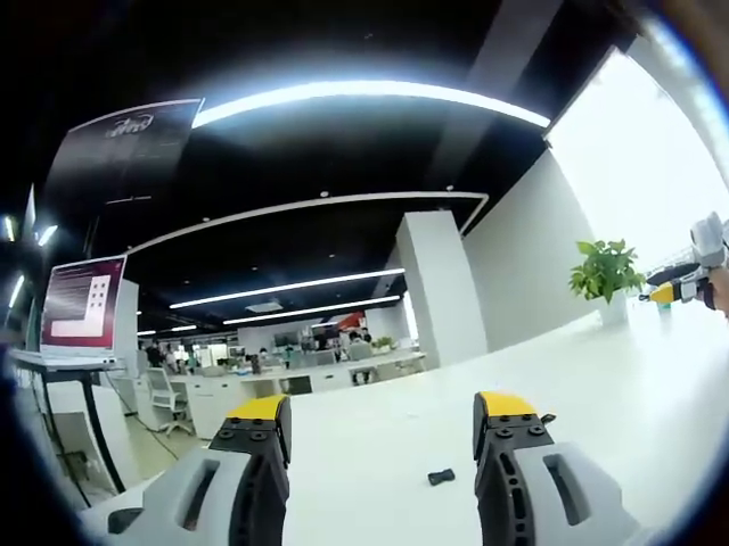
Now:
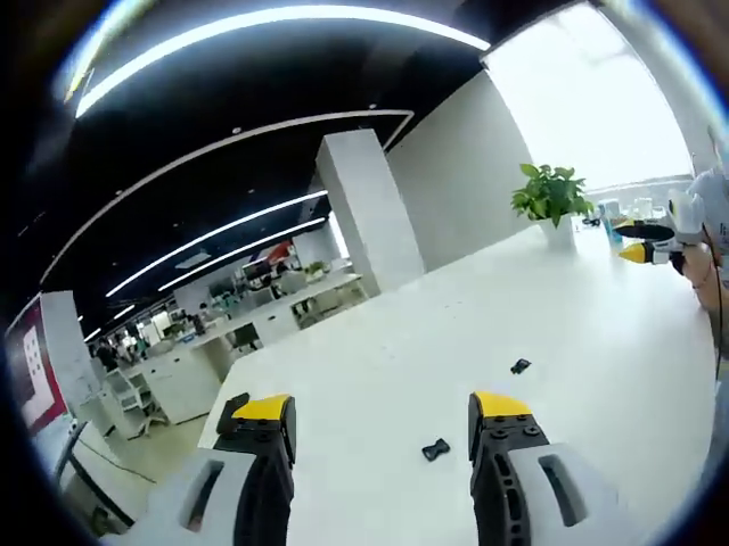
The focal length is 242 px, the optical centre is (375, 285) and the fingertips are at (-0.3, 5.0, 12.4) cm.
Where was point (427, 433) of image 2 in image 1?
[440, 465]
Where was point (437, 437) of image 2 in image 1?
[445, 467]
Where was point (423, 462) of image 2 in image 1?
[427, 486]
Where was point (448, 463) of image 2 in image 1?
[452, 488]
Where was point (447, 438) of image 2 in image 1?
[453, 468]
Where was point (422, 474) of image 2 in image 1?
[422, 495]
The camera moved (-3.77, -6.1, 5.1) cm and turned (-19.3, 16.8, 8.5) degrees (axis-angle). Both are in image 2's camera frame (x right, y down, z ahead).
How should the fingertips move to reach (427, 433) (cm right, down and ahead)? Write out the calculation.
In image 1: (440, 465)
Lens distortion: too large to triangulate
Depth by eye ≈ 25.5 cm
Right of the camera ≈ 6.4 cm
Down from the camera ≈ 18.4 cm
Offset = (right, down, depth) - fingertips = (6.4, 18.4, 25.5) - (-0.3, 5.0, 12.4) = (6.7, 13.4, 13.1) cm
Would closing now pinch that exact spot? no
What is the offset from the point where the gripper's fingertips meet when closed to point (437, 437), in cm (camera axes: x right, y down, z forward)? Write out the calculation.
In image 1: (445, 467)
Lens distortion: too large to triangulate
Depth by eye ≈ 24.2 cm
Right of the camera ≈ 7.4 cm
Down from the camera ≈ 18.2 cm
Offset = (right, down, depth) - fingertips = (7.4, 18.2, 24.2) - (-0.3, 5.0, 12.4) = (7.7, 13.2, 11.8) cm
Would closing now pinch that exact spot? no
